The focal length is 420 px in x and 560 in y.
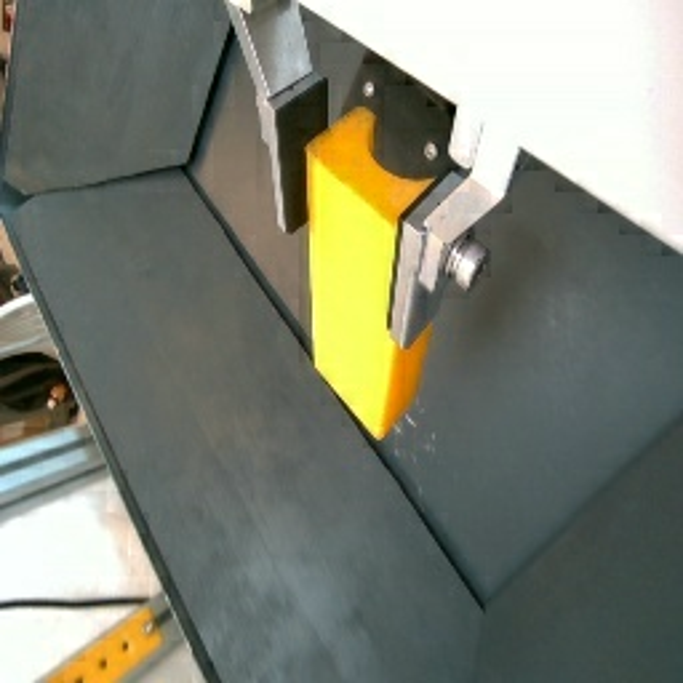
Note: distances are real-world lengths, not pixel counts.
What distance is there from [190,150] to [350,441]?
334 millimetres

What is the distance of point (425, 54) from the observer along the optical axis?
0.260 ft

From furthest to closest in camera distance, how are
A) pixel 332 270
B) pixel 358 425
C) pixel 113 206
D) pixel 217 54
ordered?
1. pixel 113 206
2. pixel 217 54
3. pixel 358 425
4. pixel 332 270

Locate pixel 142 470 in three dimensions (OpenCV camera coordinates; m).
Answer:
(-0.187, 0.095, 0.406)

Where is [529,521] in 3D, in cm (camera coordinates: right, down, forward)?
(16.0, 11.0, 33.7)

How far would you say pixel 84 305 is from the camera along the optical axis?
1.546ft

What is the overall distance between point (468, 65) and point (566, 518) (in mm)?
325

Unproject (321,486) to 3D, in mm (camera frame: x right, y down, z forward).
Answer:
(-12, 103, 394)

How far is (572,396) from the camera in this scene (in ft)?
1.024

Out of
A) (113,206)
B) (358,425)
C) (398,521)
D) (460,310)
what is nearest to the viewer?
(460,310)

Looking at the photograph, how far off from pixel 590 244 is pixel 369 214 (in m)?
0.245

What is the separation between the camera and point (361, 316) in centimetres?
15.3

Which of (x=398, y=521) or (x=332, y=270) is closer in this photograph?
(x=332, y=270)

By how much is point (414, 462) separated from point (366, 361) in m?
0.248

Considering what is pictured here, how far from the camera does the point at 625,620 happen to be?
25.8 centimetres

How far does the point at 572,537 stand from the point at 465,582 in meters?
0.104

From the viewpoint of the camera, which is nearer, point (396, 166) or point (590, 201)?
point (590, 201)

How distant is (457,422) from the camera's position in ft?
1.196

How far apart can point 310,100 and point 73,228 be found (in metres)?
0.497

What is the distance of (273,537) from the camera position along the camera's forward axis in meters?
0.381

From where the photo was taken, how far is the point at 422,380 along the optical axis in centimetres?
37.9

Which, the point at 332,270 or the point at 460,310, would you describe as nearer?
the point at 332,270

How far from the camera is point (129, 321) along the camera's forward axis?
0.462 meters
